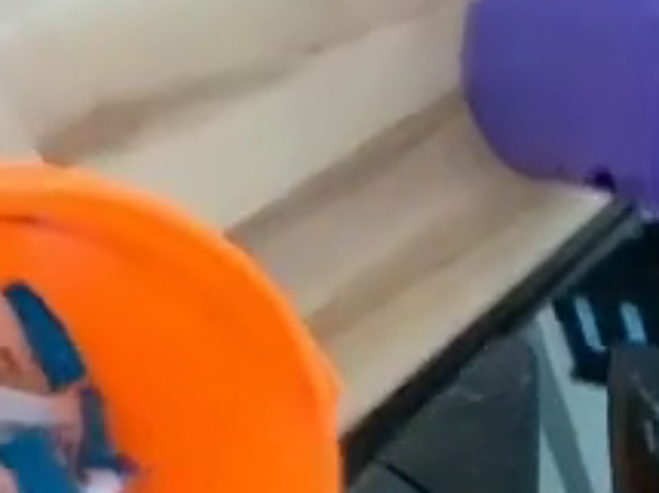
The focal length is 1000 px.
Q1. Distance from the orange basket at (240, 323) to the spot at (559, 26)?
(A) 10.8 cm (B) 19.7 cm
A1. B

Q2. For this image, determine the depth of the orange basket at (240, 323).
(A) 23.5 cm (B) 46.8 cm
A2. A

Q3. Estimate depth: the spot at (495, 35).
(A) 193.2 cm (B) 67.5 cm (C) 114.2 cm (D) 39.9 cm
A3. D

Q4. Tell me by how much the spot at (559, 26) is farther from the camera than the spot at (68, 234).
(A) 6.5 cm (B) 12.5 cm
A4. B

